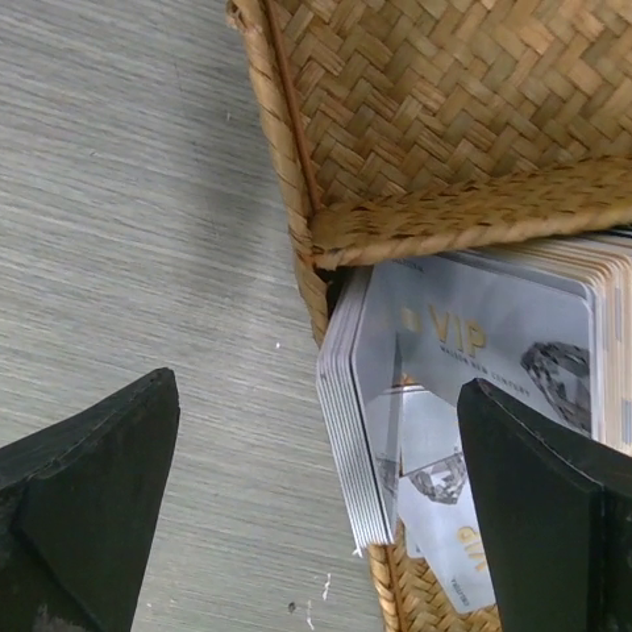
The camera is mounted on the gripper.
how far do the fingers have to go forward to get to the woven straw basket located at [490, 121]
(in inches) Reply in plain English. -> The approach depth from the fingertips to the woven straw basket located at [490, 121] is about 3.4in.
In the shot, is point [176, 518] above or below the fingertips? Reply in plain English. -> Point [176, 518] appears below the fingertips in the shot.
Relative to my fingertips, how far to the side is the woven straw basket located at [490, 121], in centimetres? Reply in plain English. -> I need to move sideways to line up with the woven straw basket located at [490, 121], and the move is 5.6cm to the right.
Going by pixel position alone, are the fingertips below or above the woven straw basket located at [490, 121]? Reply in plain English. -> In the photo, the fingertips are below the woven straw basket located at [490, 121].
